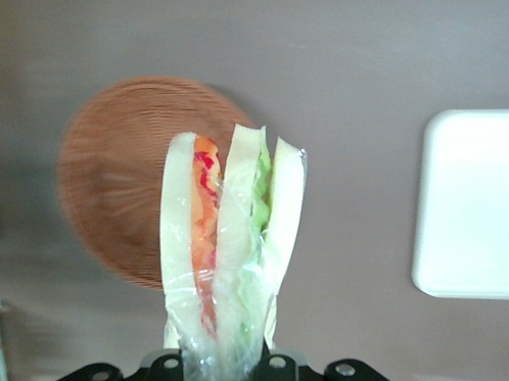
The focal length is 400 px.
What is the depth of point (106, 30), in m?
0.528
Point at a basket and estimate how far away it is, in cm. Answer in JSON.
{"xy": [118, 182], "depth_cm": 57.5}
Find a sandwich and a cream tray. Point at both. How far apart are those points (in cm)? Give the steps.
Sandwich: pixel (226, 248), depth ≈ 13.3 cm
Cream tray: pixel (507, 203), depth ≈ 54.0 cm
Gap in the image plane ≈ 35.2 cm
Depth gap = 54.0 − 13.3 = 40.7 cm
Distance = √(gap in the image plane² + depth gap²) = √(35.2² + 40.7²) = 53.8 cm
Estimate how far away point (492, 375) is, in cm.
61.8
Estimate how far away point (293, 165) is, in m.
0.154
